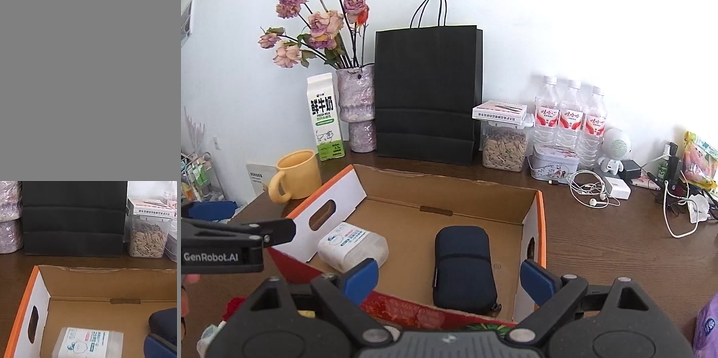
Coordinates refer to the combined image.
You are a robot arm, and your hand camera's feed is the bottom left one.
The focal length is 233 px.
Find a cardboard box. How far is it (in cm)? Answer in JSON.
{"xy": [122, 286], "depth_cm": 41.0}
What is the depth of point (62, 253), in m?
0.600
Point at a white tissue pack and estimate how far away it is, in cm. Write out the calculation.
Position in the image: (88, 353)
Opposite edges: (53, 351), (121, 357)
Span in pixels = √((121 − 53)² + (357 − 351)²) = 68 px
Physical span ≈ 8.2 cm
Distance from the camera = focal length × physical span / span in pixels = 233 × 8.2 / 68 = 28.1 cm
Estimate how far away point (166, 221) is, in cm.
54.0
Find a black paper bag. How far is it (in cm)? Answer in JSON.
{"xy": [75, 192], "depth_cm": 52.8}
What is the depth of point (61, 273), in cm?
40.3
